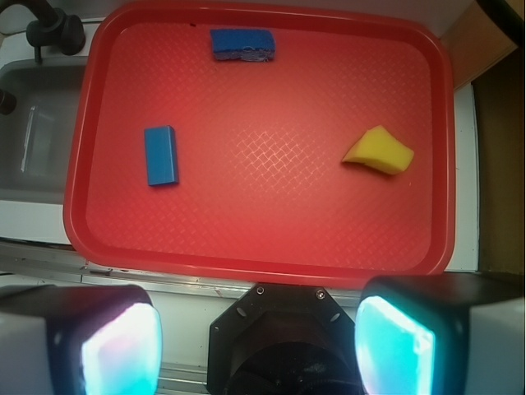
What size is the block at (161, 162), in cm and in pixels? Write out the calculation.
Real span ≈ 6.3 cm
Edge pixels: (158, 127), (163, 185)
Span in pixels = √((163 - 158)² + (185 - 127)²) = 58 px
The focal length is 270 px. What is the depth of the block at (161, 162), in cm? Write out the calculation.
Depth = focal length · real span / span in pixels = 270 · 6.3 / 58 = 29.3 cm
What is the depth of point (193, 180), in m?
0.296
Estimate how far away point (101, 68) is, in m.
0.305
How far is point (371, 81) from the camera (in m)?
0.301
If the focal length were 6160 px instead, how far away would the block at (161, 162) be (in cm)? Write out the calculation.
Depth = focal length · real span / span in pixels = 6160 · 6.3 / 58 = 669.1 cm
